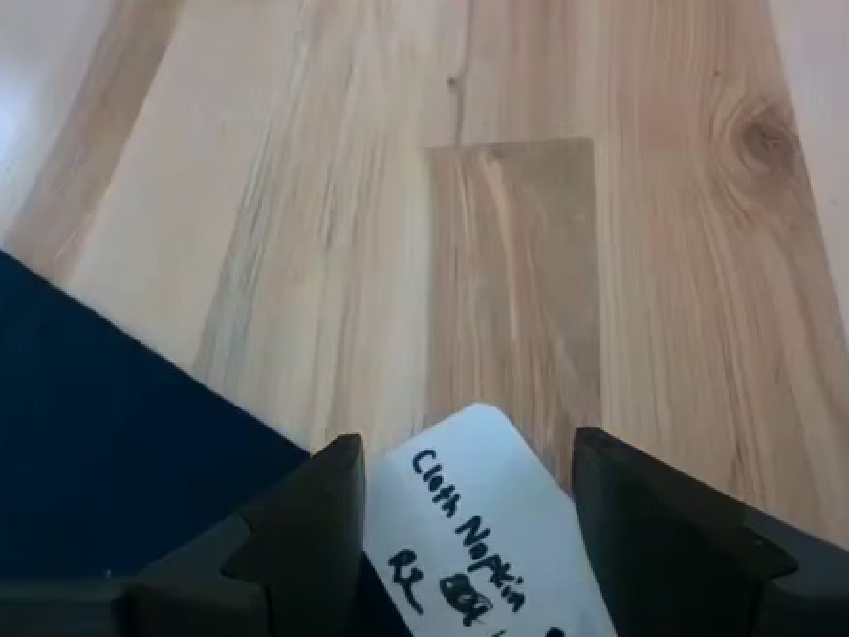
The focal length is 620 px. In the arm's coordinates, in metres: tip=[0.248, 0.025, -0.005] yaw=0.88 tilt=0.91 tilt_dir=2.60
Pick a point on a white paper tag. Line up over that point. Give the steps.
White paper tag: pixel (486, 555)
Going straight down, the gripper lands at: (467, 465)
Gap right in the image ≈ 0.003 m
Gap up in the image ≈ -0.017 m
Image right, in the arm's axes = (cos(yaw), sin(yaw)) = (cos(0.88), sin(0.88)) = (0.637, 0.771)
Image up, in the arm's axes = (-sin(yaw), cos(yaw)) = (-0.771, 0.637)
Move = gap right · image right + gap up · image up = 0.003 · (0.637, 0.771) + (-0.017) · (-0.771, 0.637) = (0.015, -0.009) m
Goal = tip + move = (0.248, 0.025) + (0.015, -0.009) = (0.263, 0.016) m
Length of the move = √(0.015² + (-0.009)²) = 0.017 m
Already lined up (within 0.02 m)? 0.017 < 0.02, so yes
